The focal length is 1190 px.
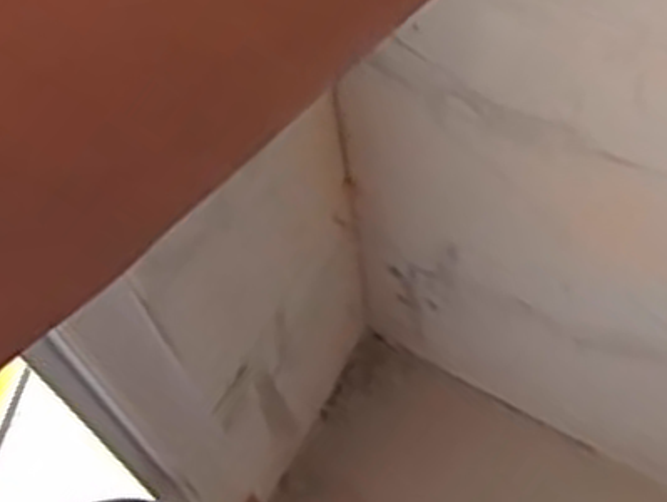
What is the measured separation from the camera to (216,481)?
852mm

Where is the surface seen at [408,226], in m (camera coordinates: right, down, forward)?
(0.052, -0.017, 0.811)

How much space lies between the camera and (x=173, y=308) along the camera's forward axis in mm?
611

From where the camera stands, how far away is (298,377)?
35.90 inches

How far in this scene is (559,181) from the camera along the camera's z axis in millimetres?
605

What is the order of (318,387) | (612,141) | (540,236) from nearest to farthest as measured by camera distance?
1. (612,141)
2. (540,236)
3. (318,387)

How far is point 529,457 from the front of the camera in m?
0.97

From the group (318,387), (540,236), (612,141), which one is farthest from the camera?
(318,387)

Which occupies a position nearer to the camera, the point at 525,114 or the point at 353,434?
the point at 525,114

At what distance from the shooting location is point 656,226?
60.2 cm

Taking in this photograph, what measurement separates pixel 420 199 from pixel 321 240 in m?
0.07

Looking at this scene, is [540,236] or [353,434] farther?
[353,434]

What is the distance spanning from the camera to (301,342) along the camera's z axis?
34.27 inches

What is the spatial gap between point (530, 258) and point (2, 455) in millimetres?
520

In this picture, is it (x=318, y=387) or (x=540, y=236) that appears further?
(x=318, y=387)

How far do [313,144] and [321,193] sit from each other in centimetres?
7.1

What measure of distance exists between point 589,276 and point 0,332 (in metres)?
0.56

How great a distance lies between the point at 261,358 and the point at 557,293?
19.4 cm

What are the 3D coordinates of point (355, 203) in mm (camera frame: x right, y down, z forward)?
(15, -33, 810)

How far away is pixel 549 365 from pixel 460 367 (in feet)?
0.27

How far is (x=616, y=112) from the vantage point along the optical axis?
20.37 inches

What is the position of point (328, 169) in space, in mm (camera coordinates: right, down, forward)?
(-3, -50, 728)

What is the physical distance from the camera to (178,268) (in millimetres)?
586
